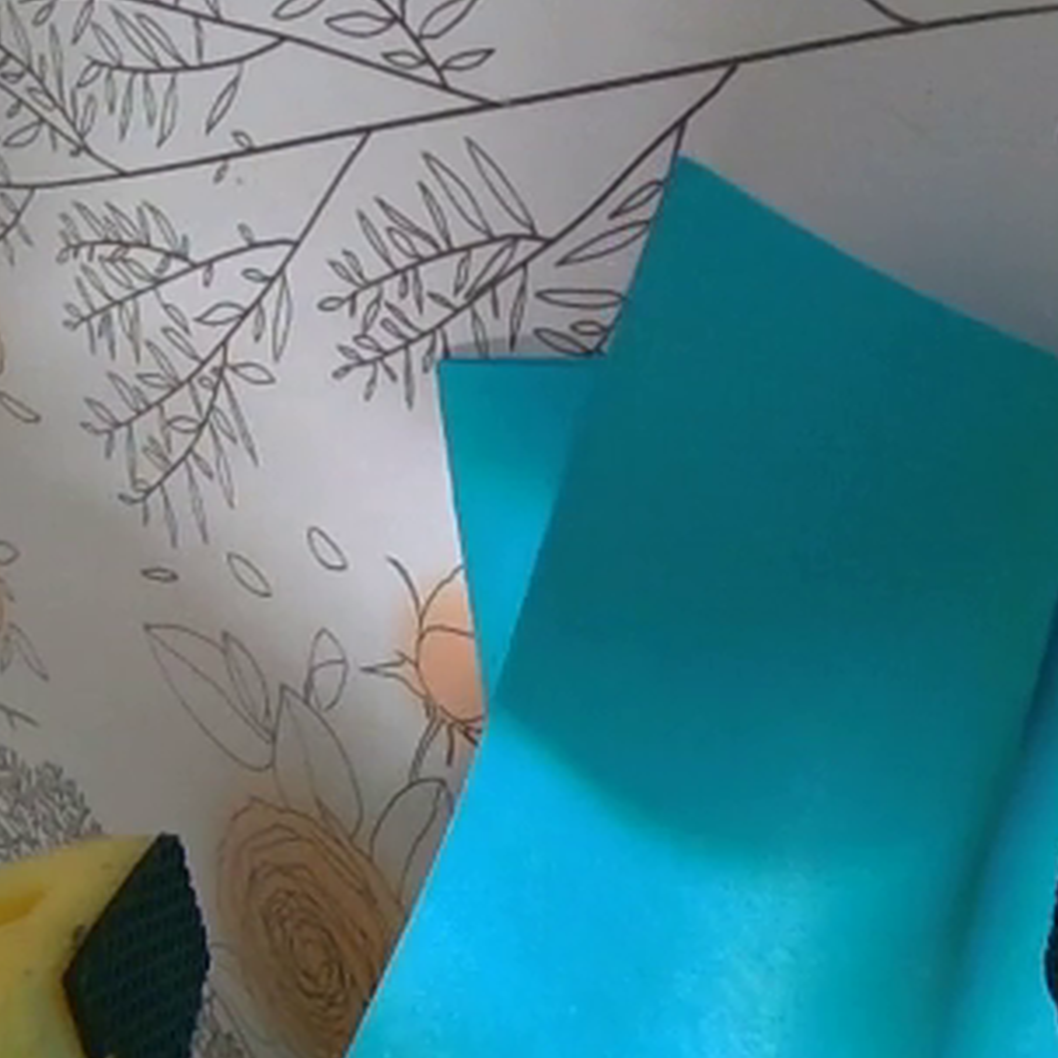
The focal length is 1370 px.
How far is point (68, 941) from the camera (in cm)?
7.4
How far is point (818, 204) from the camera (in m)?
0.095
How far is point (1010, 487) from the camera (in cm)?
8.1
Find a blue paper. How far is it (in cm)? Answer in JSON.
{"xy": [665, 993], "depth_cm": 9.6}
